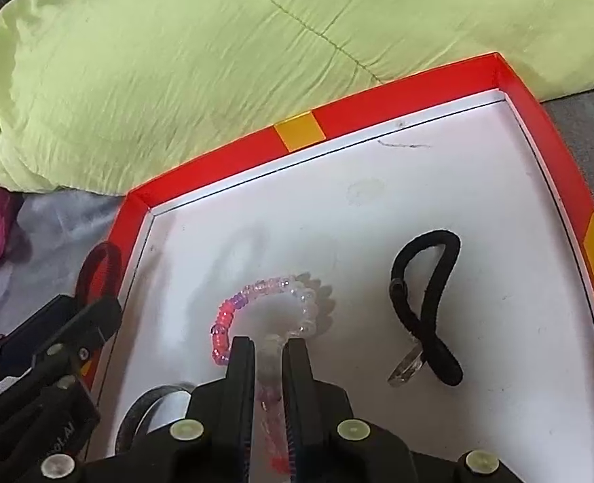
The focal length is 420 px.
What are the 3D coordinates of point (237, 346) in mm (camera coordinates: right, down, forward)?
(-17, 30, 115)

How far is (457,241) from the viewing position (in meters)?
0.153

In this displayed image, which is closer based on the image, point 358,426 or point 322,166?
point 358,426

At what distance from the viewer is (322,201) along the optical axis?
0.729 ft

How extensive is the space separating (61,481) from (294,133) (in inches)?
8.48

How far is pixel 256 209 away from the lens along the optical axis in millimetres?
247

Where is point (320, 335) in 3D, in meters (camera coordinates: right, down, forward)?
(0.010, 0.040, 0.174)

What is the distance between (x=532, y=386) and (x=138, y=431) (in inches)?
7.17

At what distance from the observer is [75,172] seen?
0.295m

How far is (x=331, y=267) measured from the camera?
0.193 meters

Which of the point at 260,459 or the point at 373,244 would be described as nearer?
the point at 260,459

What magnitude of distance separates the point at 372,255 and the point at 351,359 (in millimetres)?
49

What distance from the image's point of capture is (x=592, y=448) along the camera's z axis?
0.314 feet

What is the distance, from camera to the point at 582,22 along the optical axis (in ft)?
0.518

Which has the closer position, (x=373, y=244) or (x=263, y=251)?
(x=373, y=244)

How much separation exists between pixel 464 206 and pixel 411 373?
0.079m

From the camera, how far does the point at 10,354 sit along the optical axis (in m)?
0.154

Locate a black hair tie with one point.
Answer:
[429,305]
